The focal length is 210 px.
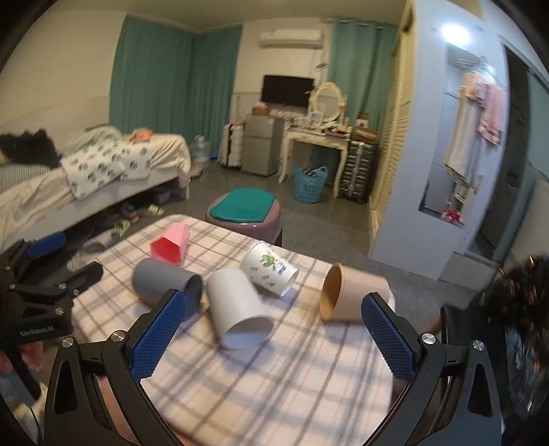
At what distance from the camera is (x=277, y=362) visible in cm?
23.8

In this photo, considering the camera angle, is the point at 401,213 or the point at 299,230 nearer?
the point at 401,213

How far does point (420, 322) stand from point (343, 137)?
196.9cm

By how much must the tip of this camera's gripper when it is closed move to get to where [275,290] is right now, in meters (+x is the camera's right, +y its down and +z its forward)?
(0.001, 0.058, 0.197)

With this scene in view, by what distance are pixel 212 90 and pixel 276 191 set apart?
2229 millimetres

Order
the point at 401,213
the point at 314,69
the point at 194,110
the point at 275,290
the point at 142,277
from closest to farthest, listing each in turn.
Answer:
the point at 142,277, the point at 275,290, the point at 401,213, the point at 314,69, the point at 194,110

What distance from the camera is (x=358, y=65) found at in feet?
6.240

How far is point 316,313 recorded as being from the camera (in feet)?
1.048

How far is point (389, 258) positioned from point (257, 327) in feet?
4.355

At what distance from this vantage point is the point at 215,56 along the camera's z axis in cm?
252.0

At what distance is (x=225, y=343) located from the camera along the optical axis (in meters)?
0.236

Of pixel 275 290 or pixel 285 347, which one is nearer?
pixel 285 347

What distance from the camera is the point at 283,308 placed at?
321mm

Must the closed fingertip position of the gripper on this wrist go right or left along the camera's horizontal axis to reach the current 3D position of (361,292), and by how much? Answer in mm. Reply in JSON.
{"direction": "right", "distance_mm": 120}

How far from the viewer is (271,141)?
2.512 m

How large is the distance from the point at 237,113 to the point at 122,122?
1738mm

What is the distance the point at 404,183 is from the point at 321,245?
70.7 cm

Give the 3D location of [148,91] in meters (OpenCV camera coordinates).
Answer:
(-1.855, -2.049, 2.199)

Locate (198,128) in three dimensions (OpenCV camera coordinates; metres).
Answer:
(-1.324, -1.794, 3.232)

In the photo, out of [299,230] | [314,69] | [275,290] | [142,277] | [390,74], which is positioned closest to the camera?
[142,277]

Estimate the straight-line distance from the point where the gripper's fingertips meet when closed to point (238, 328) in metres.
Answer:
0.176

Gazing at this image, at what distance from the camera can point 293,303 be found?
0.335 m

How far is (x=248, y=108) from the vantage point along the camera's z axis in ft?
9.050

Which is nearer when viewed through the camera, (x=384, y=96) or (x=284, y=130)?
(x=384, y=96)

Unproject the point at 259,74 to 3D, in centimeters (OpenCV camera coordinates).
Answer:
(-21.6, -226.1, 245.1)

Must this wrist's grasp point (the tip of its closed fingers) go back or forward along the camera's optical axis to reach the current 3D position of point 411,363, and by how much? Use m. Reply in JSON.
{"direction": "back", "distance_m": 0.075}

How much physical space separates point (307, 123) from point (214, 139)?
164.6 cm
